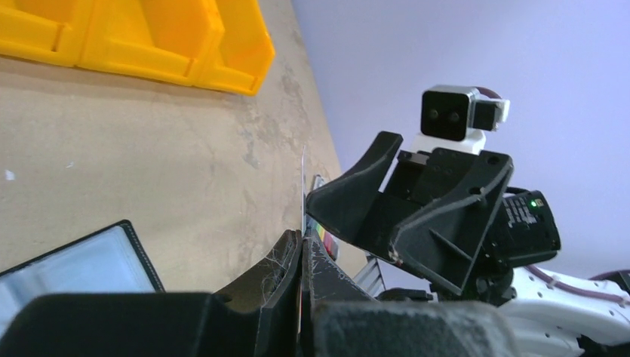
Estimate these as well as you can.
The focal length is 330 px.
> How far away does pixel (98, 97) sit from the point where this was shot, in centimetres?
27.8 centimetres.
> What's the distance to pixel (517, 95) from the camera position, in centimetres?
63.1 centimetres.
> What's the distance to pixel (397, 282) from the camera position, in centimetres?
76.7 centimetres.
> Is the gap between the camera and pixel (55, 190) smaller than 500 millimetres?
Yes.
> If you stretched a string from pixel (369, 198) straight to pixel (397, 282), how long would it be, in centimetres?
58.4 centimetres.
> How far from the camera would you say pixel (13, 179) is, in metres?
0.210 metres.
